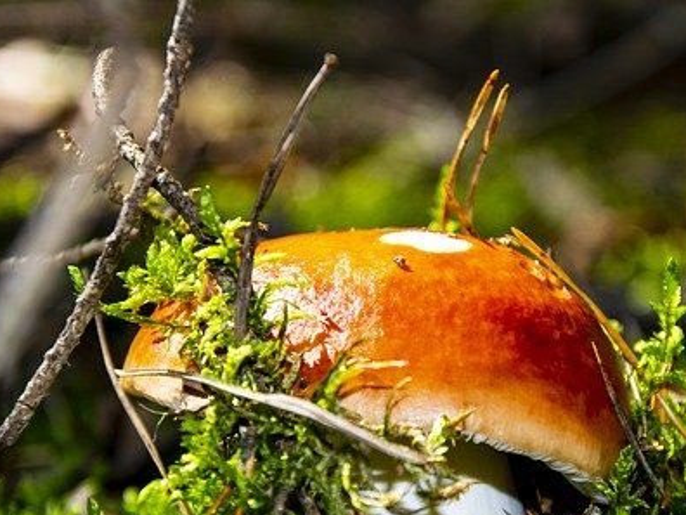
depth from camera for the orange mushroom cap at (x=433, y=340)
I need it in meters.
0.221 meters.

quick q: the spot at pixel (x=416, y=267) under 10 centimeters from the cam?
Nope.

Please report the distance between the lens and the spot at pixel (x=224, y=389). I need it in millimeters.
219 millimeters.

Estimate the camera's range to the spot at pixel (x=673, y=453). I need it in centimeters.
25.1 centimeters.

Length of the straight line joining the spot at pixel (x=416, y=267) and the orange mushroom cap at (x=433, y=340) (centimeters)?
1.3 centimeters.

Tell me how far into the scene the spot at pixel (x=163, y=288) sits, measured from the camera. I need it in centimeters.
23.3 centimeters.

